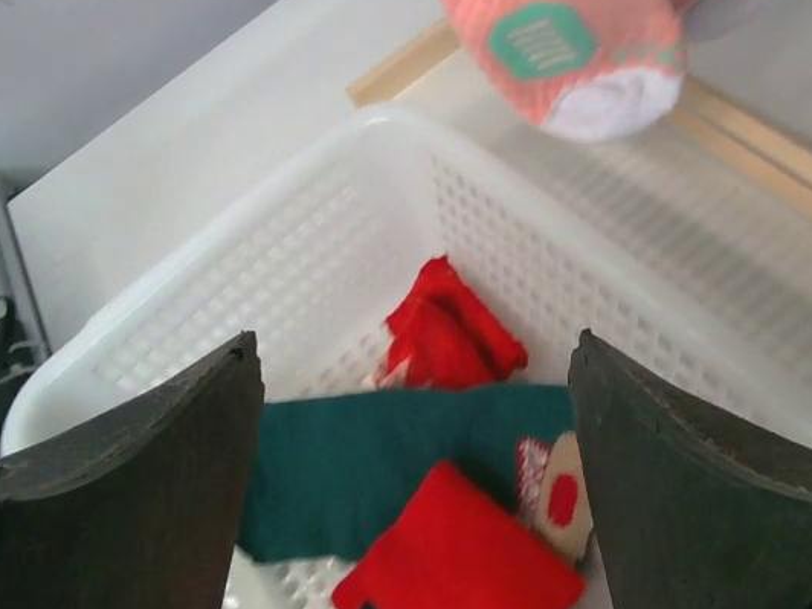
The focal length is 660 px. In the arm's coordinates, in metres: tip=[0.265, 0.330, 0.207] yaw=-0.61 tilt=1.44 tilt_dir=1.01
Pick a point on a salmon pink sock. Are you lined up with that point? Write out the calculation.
Salmon pink sock: at (563, 19)
Spot straight below the gripper: (546, 495)
Gap right in the image ≈ 0.042 m
Gap up in the image ≈ 0.181 m
Image right, in the arm's axes = (cos(yaw), sin(yaw)) = (cos(-0.61), sin(-0.61)) = (0.820, -0.573)
Image up, in the arm's axes = (-sin(yaw), cos(yaw)) = (0.573, 0.820)
Move = gap right × image right + gap up × image up = 0.042 × (0.820, -0.573) + 0.181 × (0.573, 0.820) = (0.138, 0.124) m
Target = tip + move = (0.265, 0.330) + (0.138, 0.124) = (0.403, 0.454) m
Distance to move = √(0.138² + 0.124²) = 0.186 m
Lined up (within 0.02 m)? 0.186 ≥ 0.02, so no
